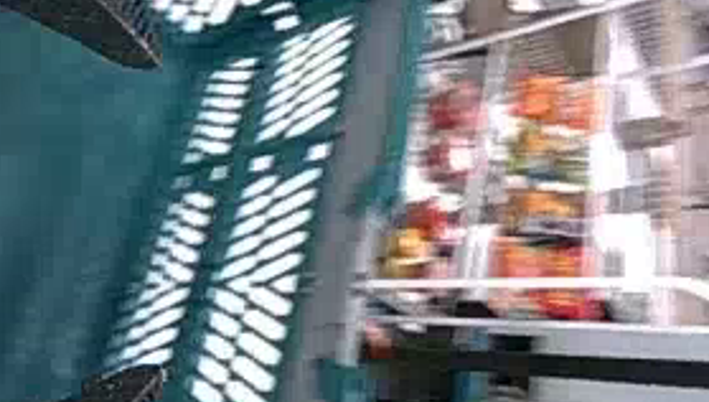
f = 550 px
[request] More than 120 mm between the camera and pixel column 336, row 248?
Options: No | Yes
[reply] Yes
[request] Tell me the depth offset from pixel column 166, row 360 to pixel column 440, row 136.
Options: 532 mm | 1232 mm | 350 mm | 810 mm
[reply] 1232 mm
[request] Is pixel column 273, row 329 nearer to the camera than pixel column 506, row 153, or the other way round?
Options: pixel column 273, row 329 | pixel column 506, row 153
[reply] pixel column 273, row 329
